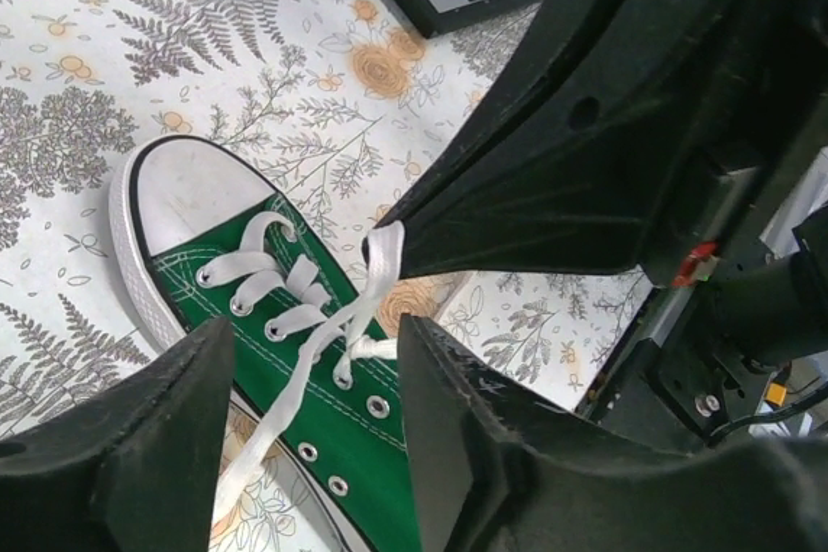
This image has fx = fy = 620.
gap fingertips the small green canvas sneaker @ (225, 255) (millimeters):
117
